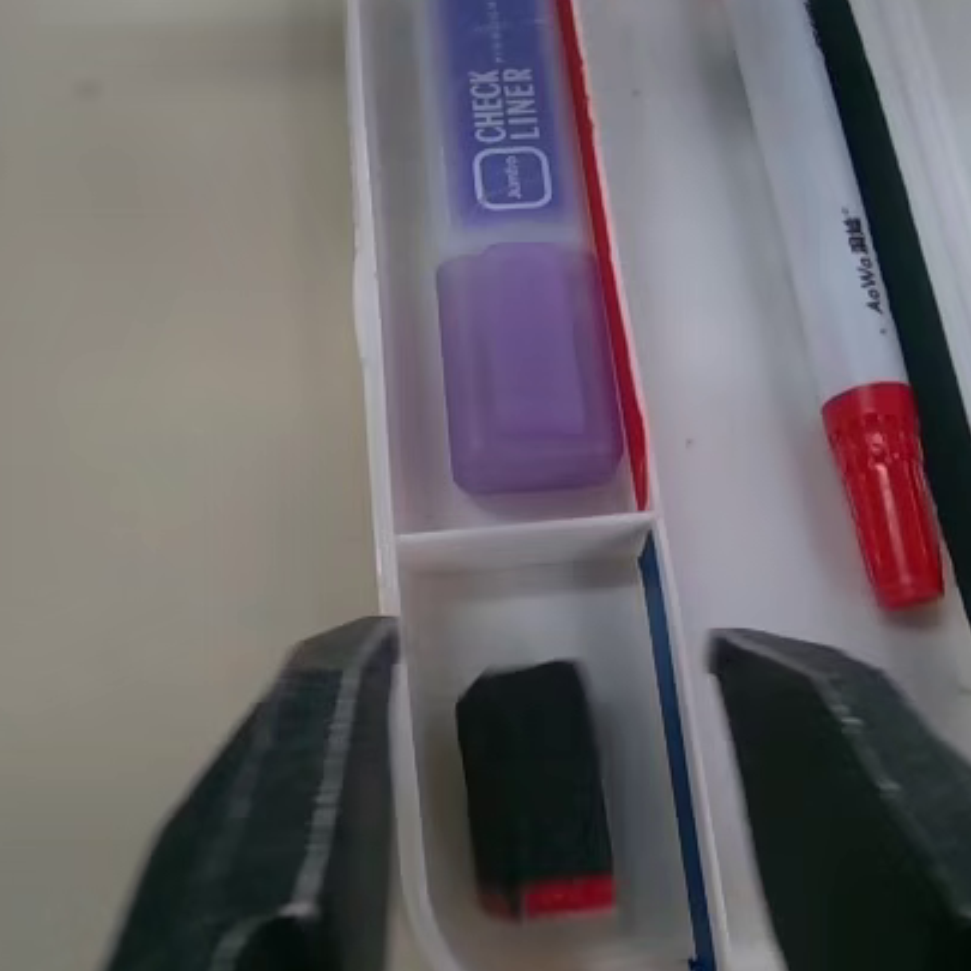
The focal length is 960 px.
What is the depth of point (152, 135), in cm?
16.4
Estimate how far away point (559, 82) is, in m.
0.16
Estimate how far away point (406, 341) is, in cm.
15.3
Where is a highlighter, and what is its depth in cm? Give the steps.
Pixel: (516, 336)
Edges: (433, 238), (588, 222)
Size in pixels = sqrt((588 - 433)**2 + (238 - 222)**2) = 156 px
True size ~ 2.4 cm
Distance = focal length * true size / size in pixels = 960 * 2.4 / 156 = 14.8 cm
